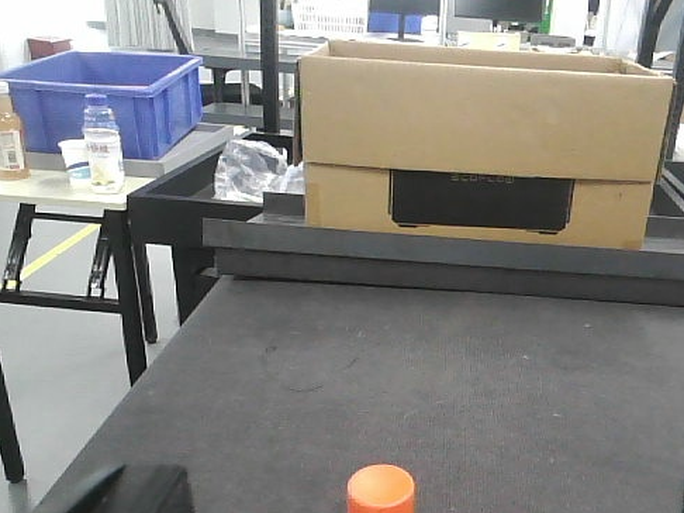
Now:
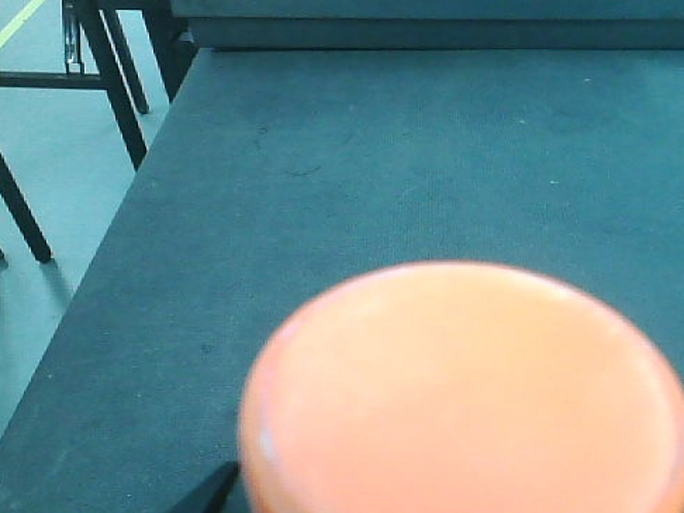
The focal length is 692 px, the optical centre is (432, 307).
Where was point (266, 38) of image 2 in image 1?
[285, 270]
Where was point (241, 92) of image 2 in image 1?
[254, 314]
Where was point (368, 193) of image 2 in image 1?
[368, 414]
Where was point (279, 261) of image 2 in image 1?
[268, 476]
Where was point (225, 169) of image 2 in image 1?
[227, 382]
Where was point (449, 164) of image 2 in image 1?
[452, 391]
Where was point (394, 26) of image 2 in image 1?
[406, 267]
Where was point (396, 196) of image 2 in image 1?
[396, 418]
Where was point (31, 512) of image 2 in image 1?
out of view
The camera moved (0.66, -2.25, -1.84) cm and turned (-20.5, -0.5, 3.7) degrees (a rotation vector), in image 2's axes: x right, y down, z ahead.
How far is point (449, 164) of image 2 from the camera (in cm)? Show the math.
In image 1: (452, 391)
Lens distortion: small
Corrected for the turn = (452, 391) rotated by (20.5, 0.5, -3.7) degrees = (456, 138)
Parallax in y = 138 - 164 = -26 px
Pixels from centre = 138 - 307 = -169 px
Depth = (focal length * move down - pixels from centre * move ahead) / parallax = (692 * (-2.25) - (-169) * (-1.84)) / (-26) = (-1557 - 310.96) / (-26) = -1867.96 / (-26) = 71.8 cm
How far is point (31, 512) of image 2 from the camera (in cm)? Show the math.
In image 1: out of view, so can't triangulate
Depth: about 42.9 cm
